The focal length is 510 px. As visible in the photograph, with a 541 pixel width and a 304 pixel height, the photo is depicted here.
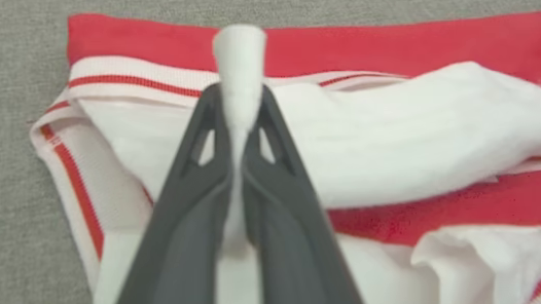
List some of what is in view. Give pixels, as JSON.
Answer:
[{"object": "white cloth", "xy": [241, 63]}]

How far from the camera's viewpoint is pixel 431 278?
0.137 metres

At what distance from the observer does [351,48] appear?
0.661ft

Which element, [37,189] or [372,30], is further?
[372,30]

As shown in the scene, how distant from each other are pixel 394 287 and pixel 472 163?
4.5 centimetres

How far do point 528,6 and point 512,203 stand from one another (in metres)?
0.121

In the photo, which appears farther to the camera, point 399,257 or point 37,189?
point 37,189

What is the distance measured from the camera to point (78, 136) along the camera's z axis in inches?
6.84

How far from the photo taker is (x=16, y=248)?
0.157 meters

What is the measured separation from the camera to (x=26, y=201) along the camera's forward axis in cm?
16.4

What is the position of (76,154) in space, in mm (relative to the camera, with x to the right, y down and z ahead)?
(-65, 1, 171)

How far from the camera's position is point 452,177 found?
0.154 m

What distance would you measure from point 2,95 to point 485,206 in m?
0.179

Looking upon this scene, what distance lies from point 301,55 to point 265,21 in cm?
3.3

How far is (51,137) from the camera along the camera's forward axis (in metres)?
0.175

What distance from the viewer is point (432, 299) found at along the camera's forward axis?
0.136 meters

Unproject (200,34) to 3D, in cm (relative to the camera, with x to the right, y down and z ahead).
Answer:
(-2.8, -4.6, 19.4)

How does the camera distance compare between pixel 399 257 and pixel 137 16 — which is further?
pixel 137 16
